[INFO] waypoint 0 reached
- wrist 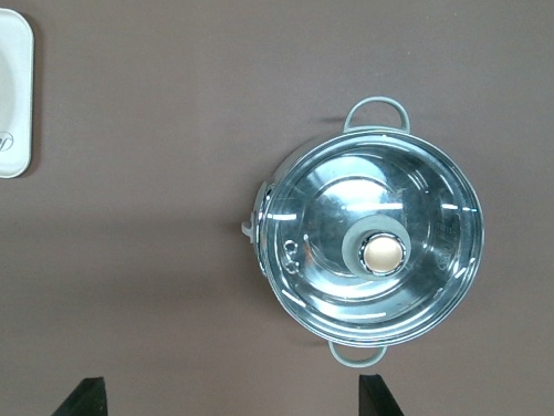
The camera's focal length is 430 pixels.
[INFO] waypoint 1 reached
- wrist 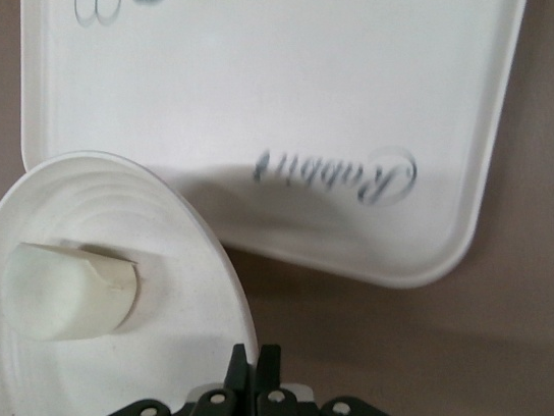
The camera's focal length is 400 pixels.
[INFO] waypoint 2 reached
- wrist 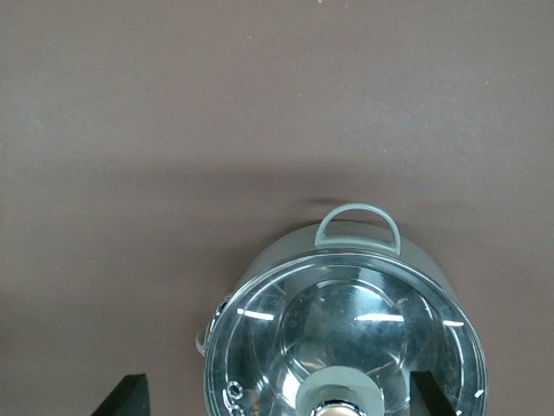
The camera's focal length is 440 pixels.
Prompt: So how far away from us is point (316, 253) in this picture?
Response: 14 inches

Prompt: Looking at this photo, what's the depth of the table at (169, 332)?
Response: 21 inches

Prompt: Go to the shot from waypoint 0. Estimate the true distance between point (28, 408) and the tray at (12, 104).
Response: 18 inches

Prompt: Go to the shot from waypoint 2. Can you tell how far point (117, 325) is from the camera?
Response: 21 inches

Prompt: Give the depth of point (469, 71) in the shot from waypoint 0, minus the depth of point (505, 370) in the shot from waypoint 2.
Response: 4 inches

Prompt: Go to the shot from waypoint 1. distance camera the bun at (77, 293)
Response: 7 inches

